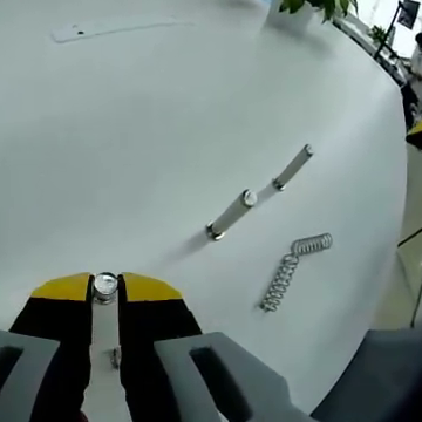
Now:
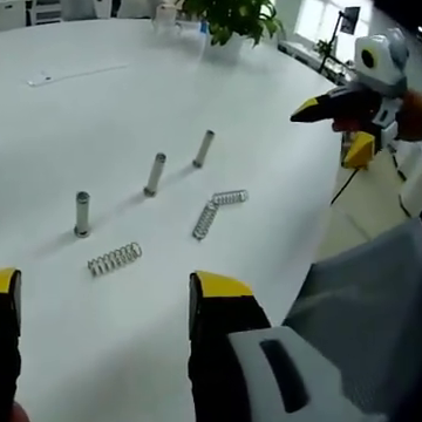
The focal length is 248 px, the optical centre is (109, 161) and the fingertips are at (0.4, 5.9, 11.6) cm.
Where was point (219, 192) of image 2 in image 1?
[301, 238]
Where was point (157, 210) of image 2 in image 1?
[221, 259]
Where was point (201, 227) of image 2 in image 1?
[272, 294]
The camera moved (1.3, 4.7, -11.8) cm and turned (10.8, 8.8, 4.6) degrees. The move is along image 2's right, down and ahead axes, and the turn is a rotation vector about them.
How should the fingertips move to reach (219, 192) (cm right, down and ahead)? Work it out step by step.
In image 1: (301, 238)
Lens distortion: too large to triangulate
Depth by eye ≈ 30.8 cm
Right of the camera ≈ 14.8 cm
Down from the camera ≈ 4.3 cm
Offset = (right, down, depth) − fingertips = (14.8, 4.3, 30.8) − (0.4, 5.9, 11.6) = (14.4, -1.6, 19.2) cm
Would the fingertips close on that exact spot? no
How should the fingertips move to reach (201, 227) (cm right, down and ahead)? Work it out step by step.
In image 1: (272, 294)
Lens distortion: too large to triangulate
Depth by eye ≈ 26.0 cm
Right of the camera ≈ 10.3 cm
Down from the camera ≈ 7.6 cm
Offset = (right, down, depth) − fingertips = (10.3, 7.6, 26.0) − (0.4, 5.9, 11.6) = (9.9, 1.7, 14.4) cm
Would the fingertips close on that exact spot? no
